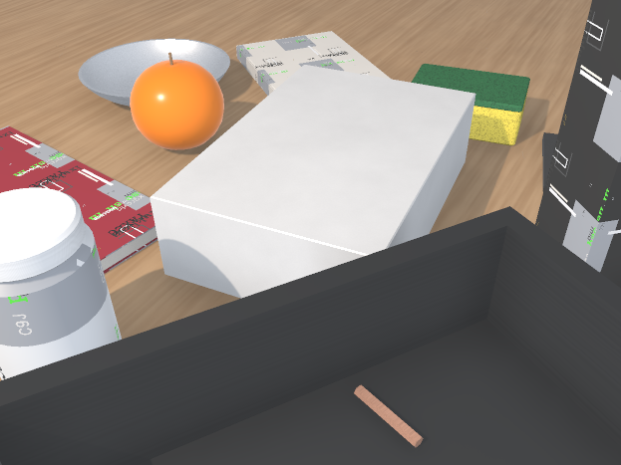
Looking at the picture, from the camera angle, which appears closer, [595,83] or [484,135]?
[595,83]

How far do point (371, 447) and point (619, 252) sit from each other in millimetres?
194

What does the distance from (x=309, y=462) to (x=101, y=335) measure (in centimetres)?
13.0

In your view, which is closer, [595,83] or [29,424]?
[29,424]

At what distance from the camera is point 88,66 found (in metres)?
0.660

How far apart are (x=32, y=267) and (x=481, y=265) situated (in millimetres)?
235

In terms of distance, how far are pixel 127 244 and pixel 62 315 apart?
0.136m

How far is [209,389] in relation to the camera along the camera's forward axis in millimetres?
310

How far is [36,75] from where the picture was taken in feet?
2.326

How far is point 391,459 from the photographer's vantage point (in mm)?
316

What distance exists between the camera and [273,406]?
1.120ft

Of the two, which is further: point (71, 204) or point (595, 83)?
point (595, 83)

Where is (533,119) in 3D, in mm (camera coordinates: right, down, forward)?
(215, -108, 611)

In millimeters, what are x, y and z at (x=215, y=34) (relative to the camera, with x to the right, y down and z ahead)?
(-120, -251, 806)

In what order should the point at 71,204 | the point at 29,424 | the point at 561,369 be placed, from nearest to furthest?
the point at 29,424, the point at 71,204, the point at 561,369

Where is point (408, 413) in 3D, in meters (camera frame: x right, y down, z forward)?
(0.052, 0.097, 0.338)

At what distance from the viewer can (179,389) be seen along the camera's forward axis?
11.81 inches

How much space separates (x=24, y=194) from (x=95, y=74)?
372mm

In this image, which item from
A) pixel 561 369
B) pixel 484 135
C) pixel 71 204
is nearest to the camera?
pixel 71 204

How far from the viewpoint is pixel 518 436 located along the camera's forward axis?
32.6cm

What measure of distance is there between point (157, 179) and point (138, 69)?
0.734 feet

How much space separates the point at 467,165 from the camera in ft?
1.788

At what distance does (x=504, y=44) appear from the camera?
30.28 inches
